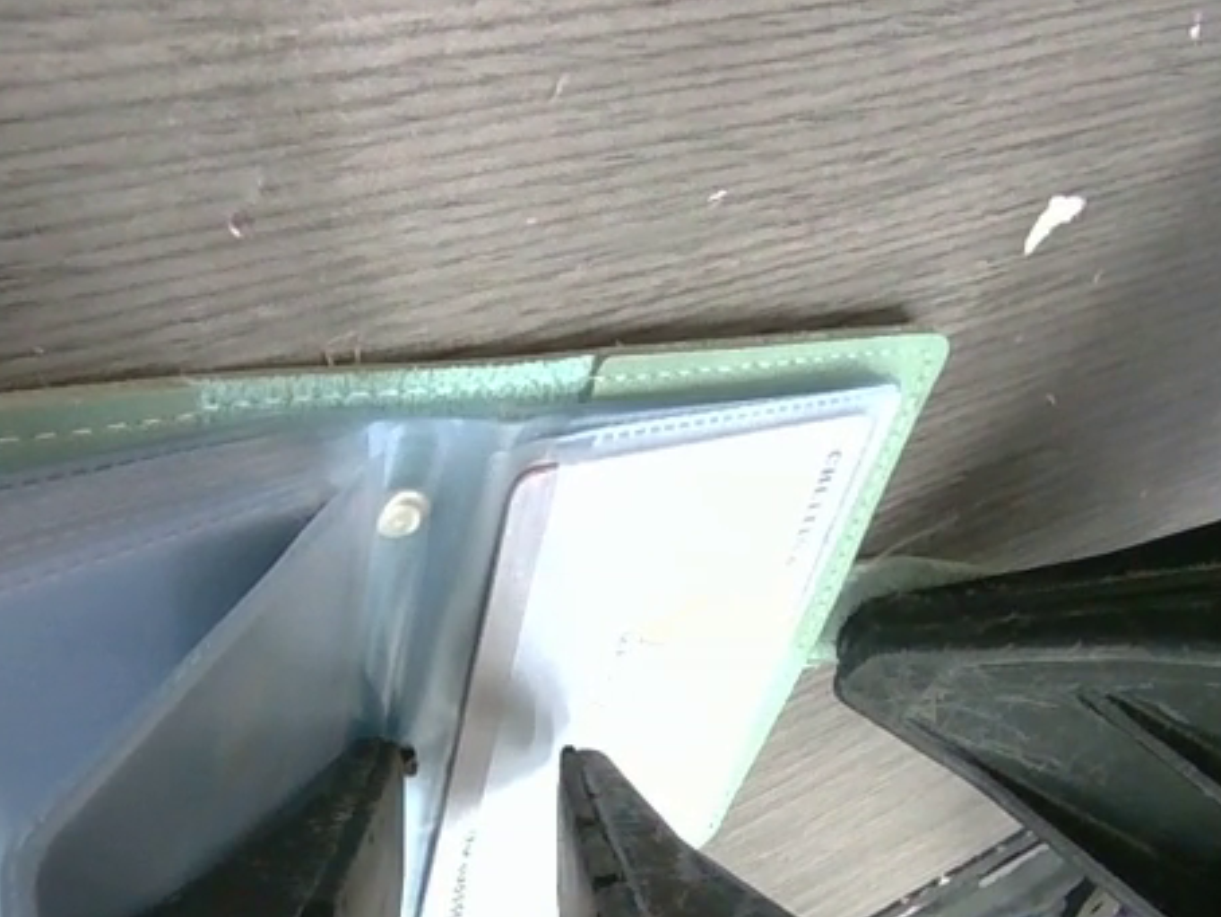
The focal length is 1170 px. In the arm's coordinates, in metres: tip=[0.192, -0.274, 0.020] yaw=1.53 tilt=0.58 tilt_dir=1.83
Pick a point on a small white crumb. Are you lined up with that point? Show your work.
Small white crumb: at (1066, 205)
Where the gripper would land: (465, 753)
Offset right in the image ~ 0.097 m
Offset up in the image ~ 0.052 m
Image right, in the arm's axes = (cos(yaw), sin(yaw)) = (cos(1.53), sin(1.53)) = (0.041, 0.999)
Image up, in the arm's axes = (-sin(yaw), cos(yaw)) = (-0.999, 0.041)
Move = offset right * image right + offset up * image up = 0.097 * (0.041, 0.999) + 0.052 * (-0.999, 0.041) = (-0.048, 0.099) m
New position = tip + move = (0.192, -0.274) + (-0.048, 0.099) = (0.144, -0.175) m
Distance to move = sqrt((-0.048)**2 + 0.099**2) = 0.110 m
Lined up (within 0.02 m)? 0.110 >= 0.02, so no
